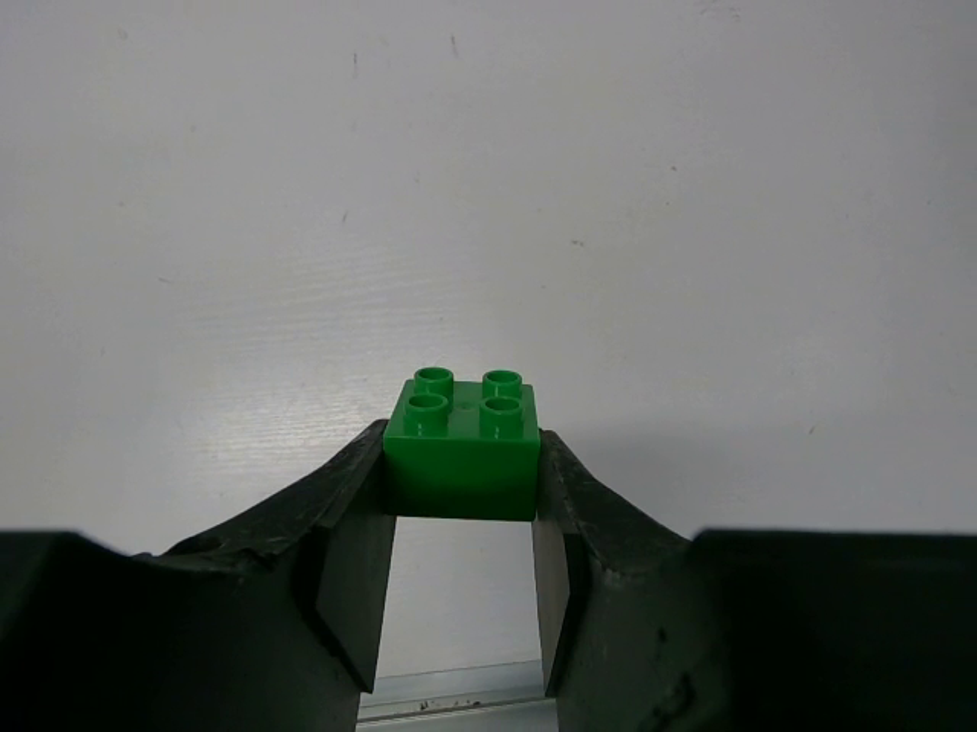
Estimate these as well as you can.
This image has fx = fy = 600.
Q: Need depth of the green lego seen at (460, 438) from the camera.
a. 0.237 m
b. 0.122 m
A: b
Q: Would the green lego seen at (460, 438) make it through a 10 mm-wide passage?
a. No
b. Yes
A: a
